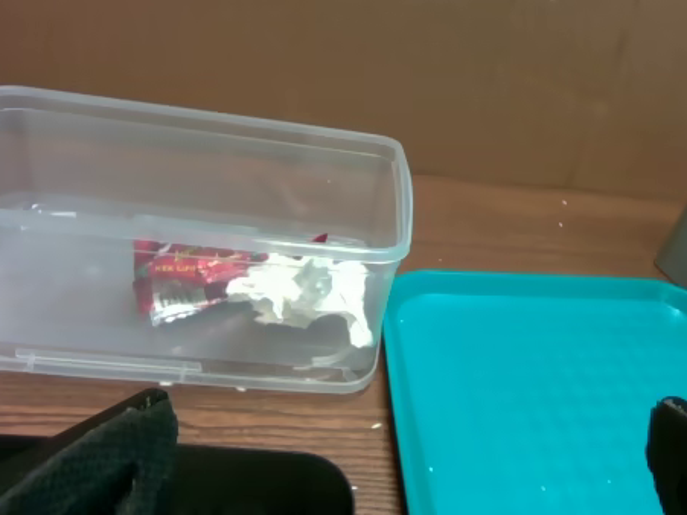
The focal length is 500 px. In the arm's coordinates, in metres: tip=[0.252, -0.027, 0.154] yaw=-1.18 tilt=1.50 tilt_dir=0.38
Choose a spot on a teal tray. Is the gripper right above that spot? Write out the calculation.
Teal tray: pixel (536, 360)
Going straight down, the gripper lands: below the image
Error right in the image: about 0.120 m
Error up in the image: about 0.206 m
Image right, in the arm's axes = (cos(yaw), sin(yaw)) = (cos(-1.18), sin(-1.18)) = (0.381, -0.925)
Image up, in the arm's axes = (-sin(yaw), cos(yaw)) = (0.925, 0.381)
Move = error right * image right + error up * image up = 0.120 * (0.381, -0.925) + 0.206 * (0.925, 0.381) = (0.236, -0.033) m
Target = tip + move = (0.252, -0.027) + (0.236, -0.033) = (0.488, -0.060) m
Length of the move = sqrt(0.236^2 + (-0.033)^2) = 0.238 m
Lined up (within 0.02 m)? 0.238 >= 0.02, so no
